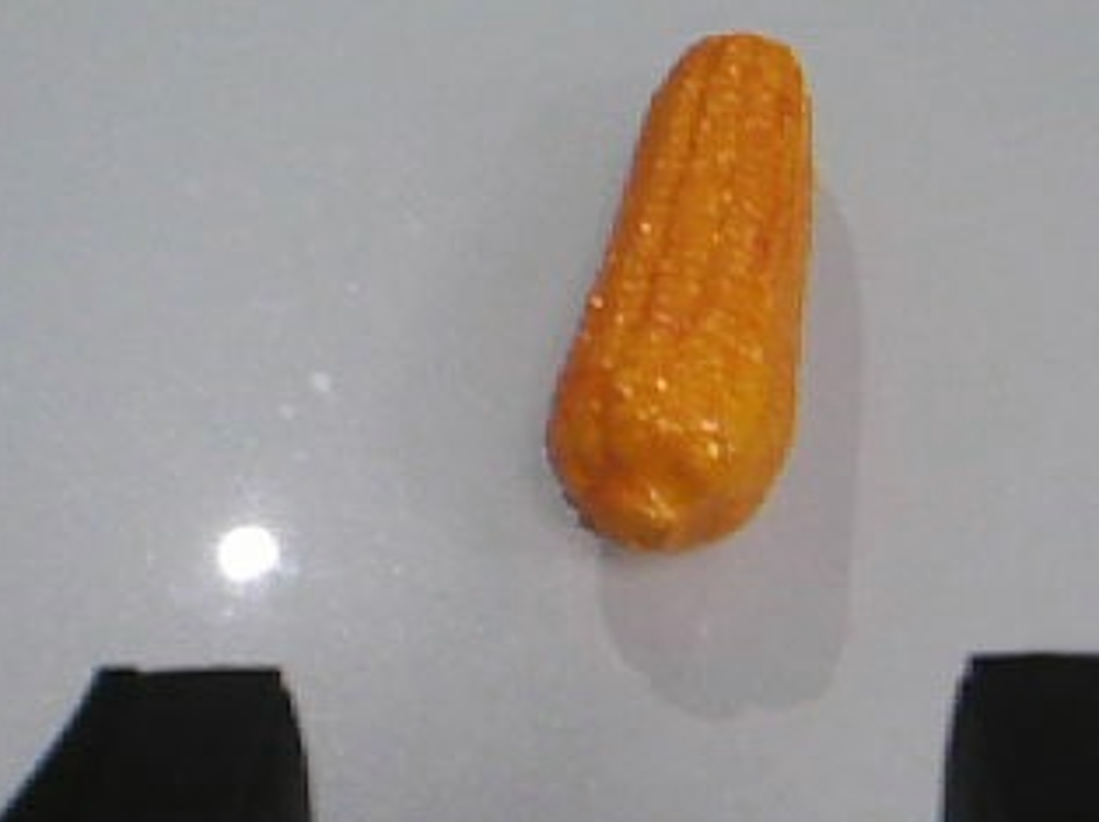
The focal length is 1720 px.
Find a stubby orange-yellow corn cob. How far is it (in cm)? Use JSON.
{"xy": [677, 397], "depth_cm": 31.9}
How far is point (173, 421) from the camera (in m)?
0.371
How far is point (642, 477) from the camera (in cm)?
31.7
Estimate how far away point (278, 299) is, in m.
0.391
